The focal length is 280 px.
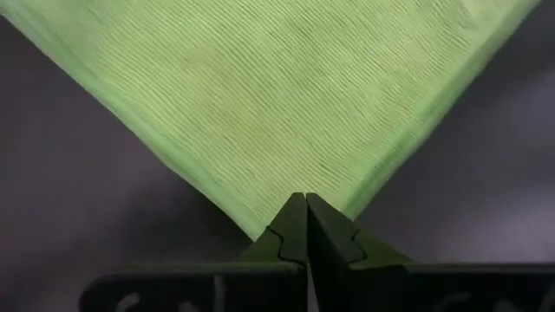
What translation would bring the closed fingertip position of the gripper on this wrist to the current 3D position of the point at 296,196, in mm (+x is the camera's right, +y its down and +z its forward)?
(-4, -6, -8)

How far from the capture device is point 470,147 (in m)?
0.163

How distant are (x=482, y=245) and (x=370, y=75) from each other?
120 mm

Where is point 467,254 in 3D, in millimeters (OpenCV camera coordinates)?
(109, 56, 161)

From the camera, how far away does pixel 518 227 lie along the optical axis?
16.9cm

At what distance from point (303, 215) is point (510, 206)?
0.158m

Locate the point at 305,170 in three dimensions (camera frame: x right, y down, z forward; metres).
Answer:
(0.013, 0.006, 0.143)

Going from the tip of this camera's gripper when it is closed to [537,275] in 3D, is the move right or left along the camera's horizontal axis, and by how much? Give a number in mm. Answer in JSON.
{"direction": "right", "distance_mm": 22}

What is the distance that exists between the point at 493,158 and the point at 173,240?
0.609ft

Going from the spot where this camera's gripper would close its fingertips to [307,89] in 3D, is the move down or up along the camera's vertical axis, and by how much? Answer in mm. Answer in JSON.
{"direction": "up", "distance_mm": 54}

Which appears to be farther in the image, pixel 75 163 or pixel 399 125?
pixel 399 125

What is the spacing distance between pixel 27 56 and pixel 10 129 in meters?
0.032

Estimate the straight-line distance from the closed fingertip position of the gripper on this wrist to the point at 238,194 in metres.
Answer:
0.040

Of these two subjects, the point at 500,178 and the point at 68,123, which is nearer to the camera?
the point at 68,123

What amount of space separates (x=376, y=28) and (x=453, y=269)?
0.148 m

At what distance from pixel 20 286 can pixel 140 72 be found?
0.107m

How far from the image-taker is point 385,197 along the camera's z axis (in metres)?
0.152

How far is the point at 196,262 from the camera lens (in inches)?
5.28

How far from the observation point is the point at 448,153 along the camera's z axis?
16.0 cm

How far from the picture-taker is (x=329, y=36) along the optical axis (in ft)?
0.481

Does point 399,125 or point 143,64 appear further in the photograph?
point 399,125

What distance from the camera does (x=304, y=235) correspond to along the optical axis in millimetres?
71

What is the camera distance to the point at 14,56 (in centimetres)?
11.9

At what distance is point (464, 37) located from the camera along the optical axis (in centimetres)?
16.3

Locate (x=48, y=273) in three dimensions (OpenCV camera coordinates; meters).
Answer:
(-0.101, 0.050, 0.122)
